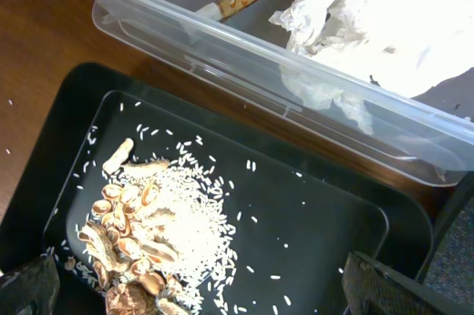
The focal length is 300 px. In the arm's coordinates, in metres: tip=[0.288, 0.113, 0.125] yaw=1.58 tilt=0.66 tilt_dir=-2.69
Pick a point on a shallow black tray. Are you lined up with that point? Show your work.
Shallow black tray: pixel (326, 212)
Going straight down, the gripper lands at: (257, 233)
Gap right in the picture ≈ 0.048 m
Gap up in the picture ≈ 0.016 m
Picture right, in the arm's axes = (cos(yaw), sin(yaw)) = (cos(1.58), sin(1.58)) = (-0.009, 1.000)
Picture up, in the arm's axes = (-sin(yaw), cos(yaw)) = (-1.000, -0.009)
Move = gap right · picture right + gap up · picture up = 0.048 · (-0.009, 1.000) + 0.016 · (-1.000, -0.009) = (-0.016, 0.048) m
Goal = tip + move = (0.288, 0.113) + (-0.016, 0.048) = (0.272, 0.161) m
Length of the move = √((-0.016)² + 0.048²) = 0.051 m
Lined up (within 0.02 m)? 0.051 ≥ 0.02, so no
